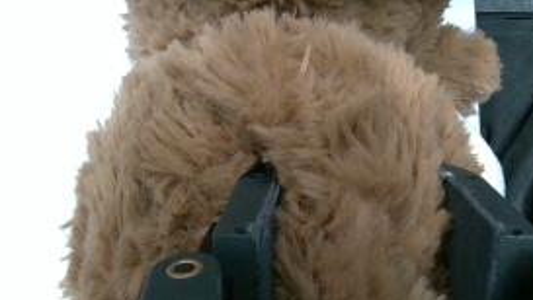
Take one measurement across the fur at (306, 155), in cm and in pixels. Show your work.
True size: about 7.5 cm
Edges: (105, 122), (436, 177)
Size in pixels = sqrt((436 - 105)^2 + (177 - 122)^2) = 336 px
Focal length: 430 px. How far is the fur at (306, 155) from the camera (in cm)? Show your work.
Distance = focal length * true size / size in pixels = 430 * 7.5 / 336 = 9.6 cm
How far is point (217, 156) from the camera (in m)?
0.091
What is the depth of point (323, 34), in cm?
10.0
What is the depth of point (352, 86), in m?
0.092
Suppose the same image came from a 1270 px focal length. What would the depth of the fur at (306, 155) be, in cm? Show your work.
Distance = focal length * true size / size in pixels = 1270 * 7.5 / 336 = 28.3 cm
